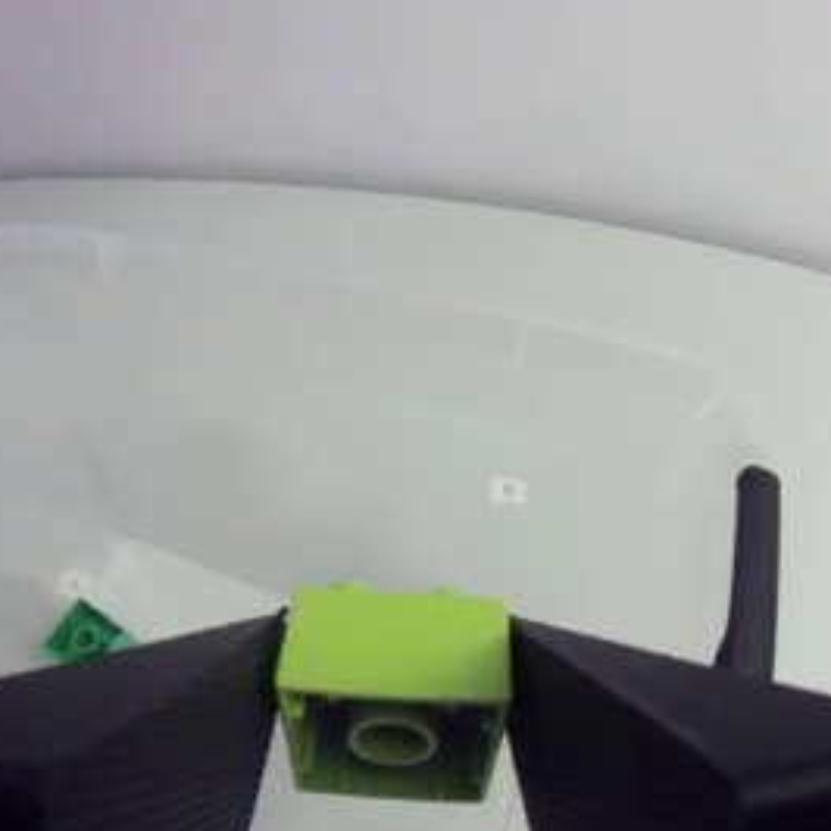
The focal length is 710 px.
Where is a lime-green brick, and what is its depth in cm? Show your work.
Position in the image: (395, 701)
Opposite edges: (276, 686), (506, 701)
Size in pixels = √((506 - 276)² + (701 - 686)²) = 230 px
True size ≈ 3.9 cm
Distance = focal length · true size / size in pixels = 710 · 3.9 / 230 = 12.0 cm
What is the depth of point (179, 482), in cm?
29.9
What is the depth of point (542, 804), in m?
0.100
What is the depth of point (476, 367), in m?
0.207
